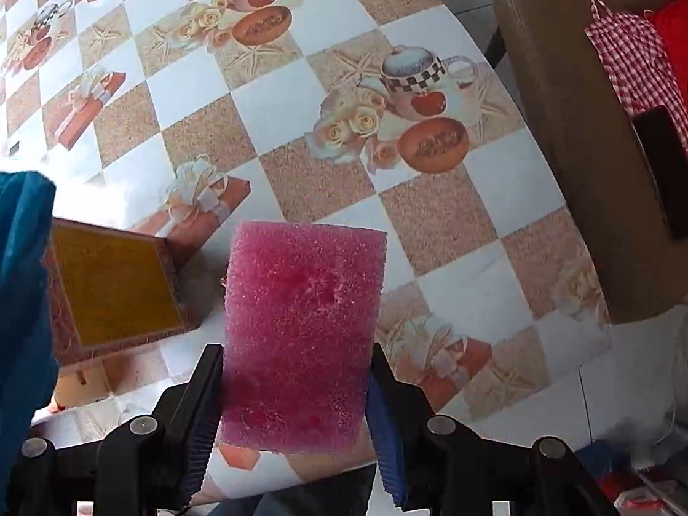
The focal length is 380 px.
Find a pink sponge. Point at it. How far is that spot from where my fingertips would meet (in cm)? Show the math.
Where the fingertips would meet: at (296, 359), depth ≈ 12.9 cm
Pink sponge: at (304, 286), depth ≈ 10.3 cm
Forward = object depth − fingertip depth = 10.3 − 12.9 = -2.6 cm
Right of the fingertips ≈ 0.2 cm
Down from the fingertips ≈ -2.8 cm
Total distance = √(forward² + right² + down²) = √((-2.6)² + 0.2² + (-2.8)²) = 3.8 cm
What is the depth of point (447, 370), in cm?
23.0
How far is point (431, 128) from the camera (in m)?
0.247
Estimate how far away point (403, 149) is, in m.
0.251
